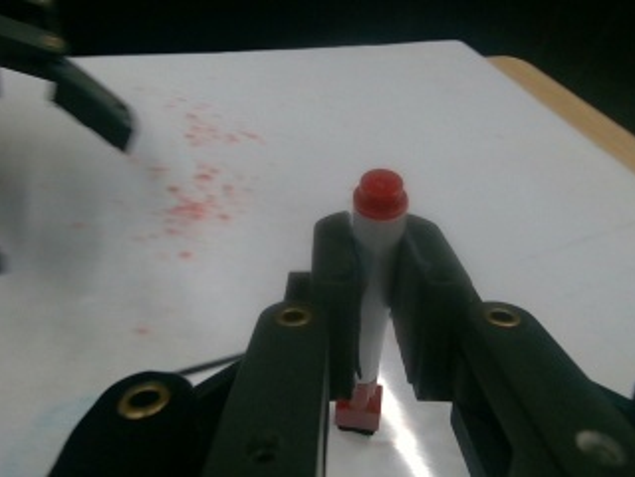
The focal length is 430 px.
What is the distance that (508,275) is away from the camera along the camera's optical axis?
236mm

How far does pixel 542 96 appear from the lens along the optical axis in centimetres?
43.4

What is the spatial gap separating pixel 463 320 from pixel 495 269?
7.16 inches

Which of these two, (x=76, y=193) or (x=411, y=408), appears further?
(x=76, y=193)

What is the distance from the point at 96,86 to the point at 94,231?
2.90 inches

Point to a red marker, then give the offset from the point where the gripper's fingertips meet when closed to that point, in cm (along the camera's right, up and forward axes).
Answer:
[376,261], offset (-0.1, 0.2, -1.9)

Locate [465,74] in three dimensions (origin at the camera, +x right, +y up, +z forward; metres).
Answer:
(0.143, 0.158, 0.407)

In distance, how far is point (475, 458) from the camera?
0.217ft

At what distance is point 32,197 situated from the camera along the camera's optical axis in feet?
0.77

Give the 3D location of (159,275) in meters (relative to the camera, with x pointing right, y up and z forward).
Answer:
(-0.075, -0.018, 0.209)

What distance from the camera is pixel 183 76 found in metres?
0.34

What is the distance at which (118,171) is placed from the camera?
255 millimetres

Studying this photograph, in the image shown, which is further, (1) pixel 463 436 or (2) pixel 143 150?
(2) pixel 143 150

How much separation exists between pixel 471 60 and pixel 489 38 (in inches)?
35.96

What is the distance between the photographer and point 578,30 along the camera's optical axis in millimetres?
1118

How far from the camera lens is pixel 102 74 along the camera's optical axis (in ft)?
1.06

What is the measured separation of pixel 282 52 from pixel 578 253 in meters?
0.29

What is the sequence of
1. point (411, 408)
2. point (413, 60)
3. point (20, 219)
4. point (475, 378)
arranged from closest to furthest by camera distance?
point (475, 378)
point (411, 408)
point (20, 219)
point (413, 60)
